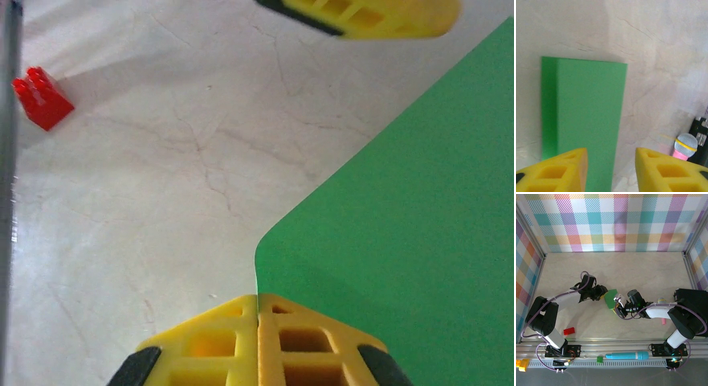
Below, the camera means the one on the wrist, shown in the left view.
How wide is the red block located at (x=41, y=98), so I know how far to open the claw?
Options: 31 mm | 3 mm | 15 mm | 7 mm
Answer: 31 mm
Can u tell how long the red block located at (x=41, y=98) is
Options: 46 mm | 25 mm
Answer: 46 mm
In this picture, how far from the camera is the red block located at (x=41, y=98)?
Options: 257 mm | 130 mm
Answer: 257 mm
